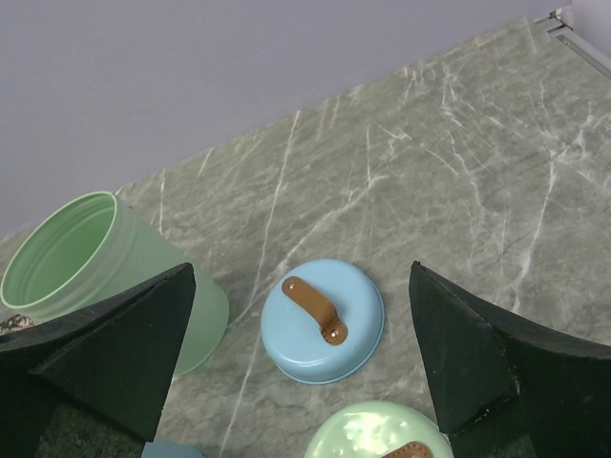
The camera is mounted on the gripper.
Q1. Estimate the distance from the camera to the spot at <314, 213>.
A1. 419 mm

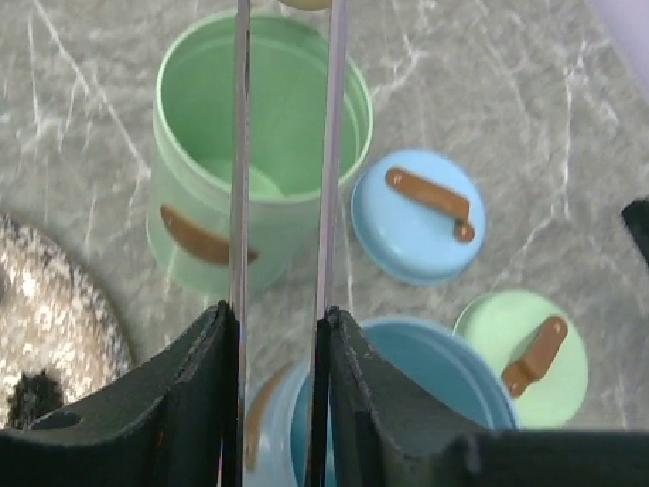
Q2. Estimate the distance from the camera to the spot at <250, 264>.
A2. 315 mm

